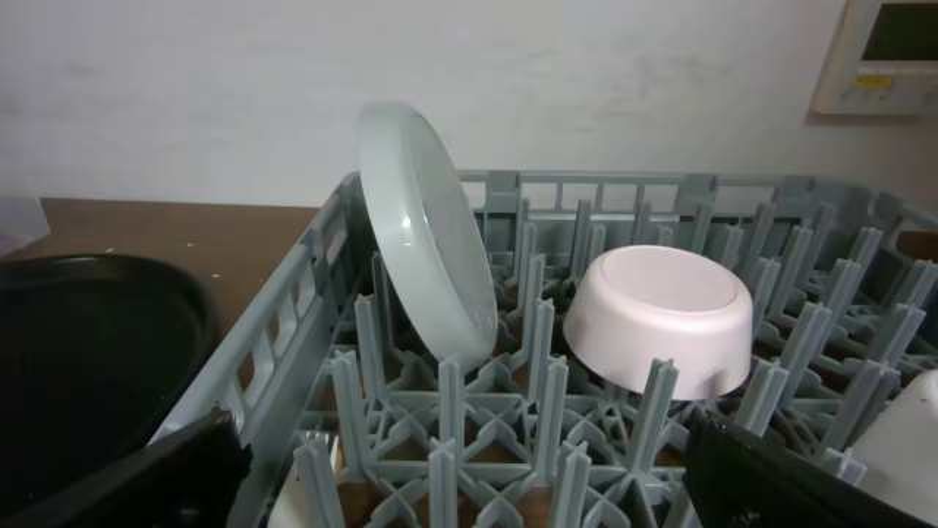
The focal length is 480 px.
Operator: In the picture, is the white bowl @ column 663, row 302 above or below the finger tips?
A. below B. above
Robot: B. above
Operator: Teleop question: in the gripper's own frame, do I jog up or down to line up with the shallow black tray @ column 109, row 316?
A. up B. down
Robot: B. down
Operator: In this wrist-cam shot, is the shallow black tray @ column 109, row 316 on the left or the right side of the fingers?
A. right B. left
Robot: B. left
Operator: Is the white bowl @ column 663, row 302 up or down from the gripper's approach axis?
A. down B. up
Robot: A. down
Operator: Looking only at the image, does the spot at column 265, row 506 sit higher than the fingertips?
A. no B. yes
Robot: A. no
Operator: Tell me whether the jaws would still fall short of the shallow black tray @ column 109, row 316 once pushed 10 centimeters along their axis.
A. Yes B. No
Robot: A. Yes
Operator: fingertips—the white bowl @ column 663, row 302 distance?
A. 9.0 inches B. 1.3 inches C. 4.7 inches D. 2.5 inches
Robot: A. 9.0 inches
